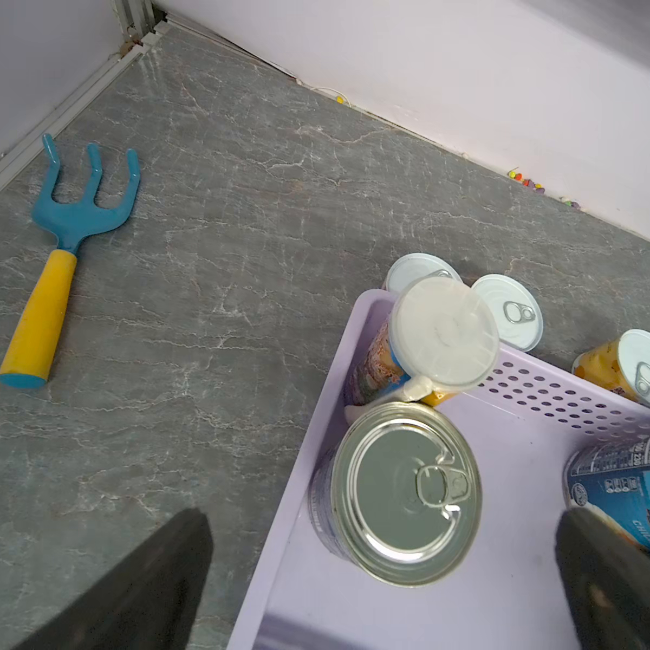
the tall silver-topped blue tin near <406, 488>_width ... 8.4 centimetres
the white-capped tin near <444, 331> depth from viewpoint ... 20.5 centimetres
